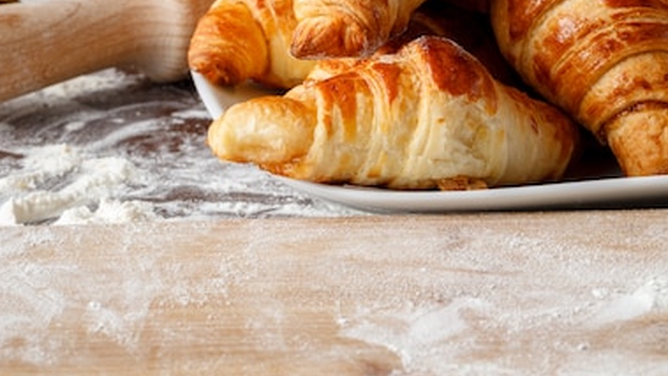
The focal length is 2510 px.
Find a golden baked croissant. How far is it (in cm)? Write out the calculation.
Position in the image: (399, 124)
Edges: (212, 124), (578, 131)
Size in the image = sqrt((578 - 212)**2 + (131 - 124)**2) = 366 px
Actual size ~ 11.7 cm
Distance from the camera = focal length * actual size / size in the image = 2510 * 11.7 / 366 = 80.2 cm
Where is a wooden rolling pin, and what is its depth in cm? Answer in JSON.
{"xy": [90, 23], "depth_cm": 93.0}
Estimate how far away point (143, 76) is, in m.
0.970
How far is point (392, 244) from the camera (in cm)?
76.5
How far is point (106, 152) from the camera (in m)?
0.902
